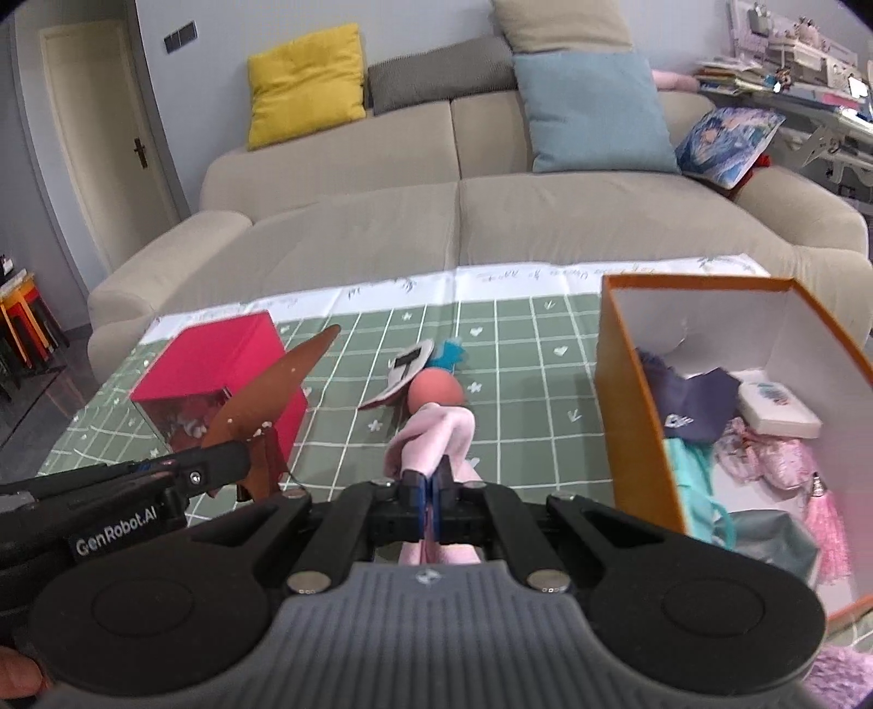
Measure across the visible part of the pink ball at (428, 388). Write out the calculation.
Physical size ~ 4.6 cm
Edges: (407, 393), (459, 383)
Size in the image = sqrt((459 - 407)**2 + (393 - 383)**2) = 53 px
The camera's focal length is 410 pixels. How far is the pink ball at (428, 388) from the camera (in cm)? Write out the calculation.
Depth = focal length * physical size / size in the image = 410 * 4.6 / 53 = 35.6 cm
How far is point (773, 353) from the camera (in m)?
0.318
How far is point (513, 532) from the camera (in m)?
0.072
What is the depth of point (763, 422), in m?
0.243
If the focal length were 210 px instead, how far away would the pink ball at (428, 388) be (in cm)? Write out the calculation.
Depth = focal length * physical size / size in the image = 210 * 4.6 / 53 = 18.2 cm
